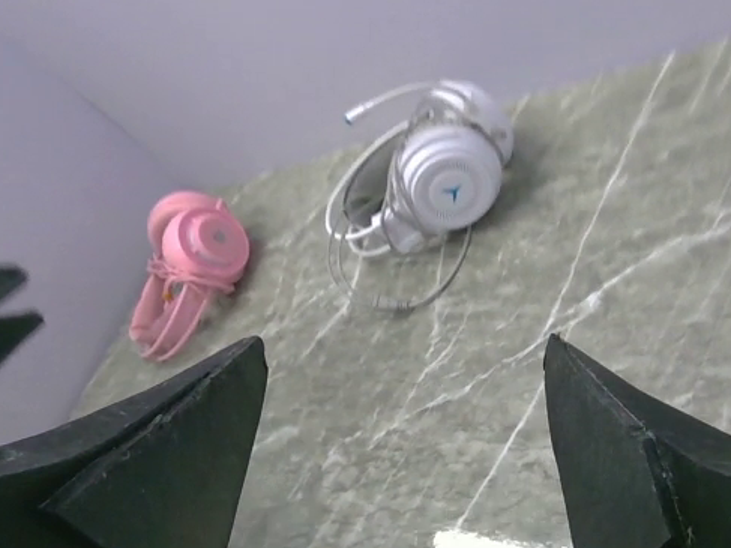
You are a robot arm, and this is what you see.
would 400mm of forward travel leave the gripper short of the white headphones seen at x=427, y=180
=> no
